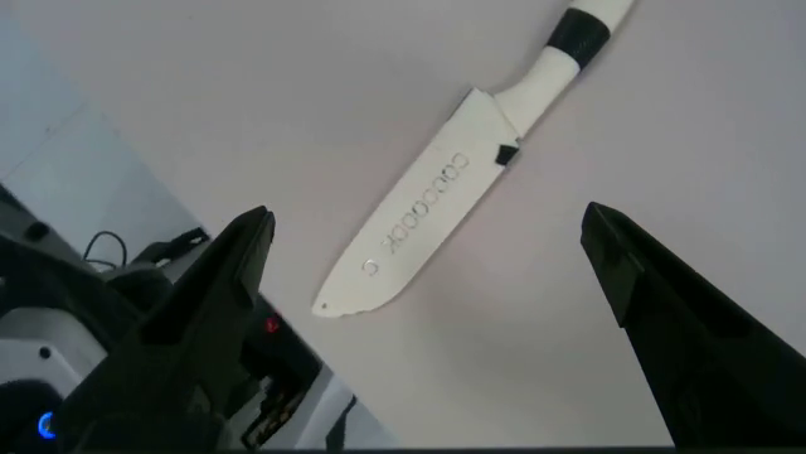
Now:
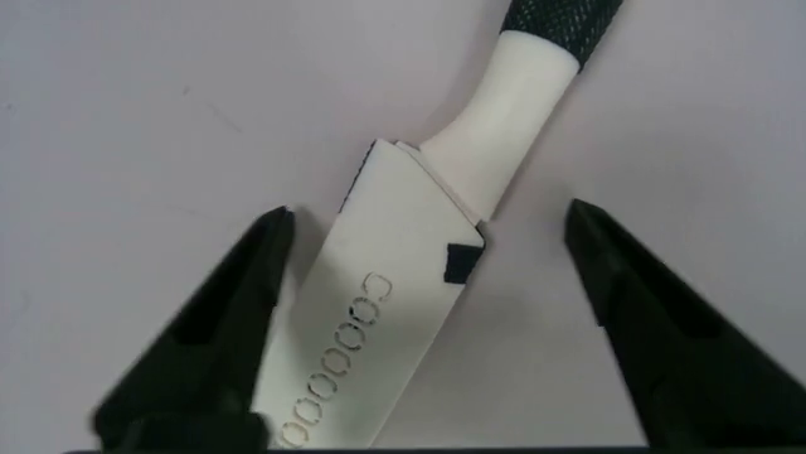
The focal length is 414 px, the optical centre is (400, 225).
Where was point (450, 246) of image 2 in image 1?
[501, 146]
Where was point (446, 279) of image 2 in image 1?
[496, 161]
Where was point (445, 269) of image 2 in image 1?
[496, 157]
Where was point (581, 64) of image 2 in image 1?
[581, 68]
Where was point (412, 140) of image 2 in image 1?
[491, 91]
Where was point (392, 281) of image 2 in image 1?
[468, 159]
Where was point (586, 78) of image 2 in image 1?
[583, 78]
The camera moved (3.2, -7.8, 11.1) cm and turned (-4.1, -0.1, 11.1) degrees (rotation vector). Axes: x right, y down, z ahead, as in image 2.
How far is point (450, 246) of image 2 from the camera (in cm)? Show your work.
Match in image 1: (501, 146)
Lens distortion: small
Corrected for the turn = (501, 146) rotated by (4.1, 0.1, -11.1) degrees = (483, 96)
Disparity in y = 96 - 246 = -150 px
Pixels from centre = 96 - 225 = -129 px
Depth = (focal length * move down - pixels from centre * move ahead) / disparity = (414 * (-7.8) - (-129) * 11.1) / (-150) = (-3229.2 - (-1431.9)) / (-150) = -1797.3 / (-150) = 12.0 cm
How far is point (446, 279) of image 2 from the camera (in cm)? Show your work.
Match in image 1: (496, 161)
Lens distortion: small
Corrected for the turn = (496, 161) rotated by (4.1, 0.1, -11.1) degrees = (481, 113)
Disparity in y = 113 - 279 = -166 px
Pixels from centre = 113 - 225 = -112 px
Depth = (focal length * move down - pixels from centre * move ahead) / disparity = (414 * (-7.8) - (-112) * 11.1) / (-166) = (-3229.2 - (-1243.2)) / (-166) = -1986 / (-166) = 12.0 cm
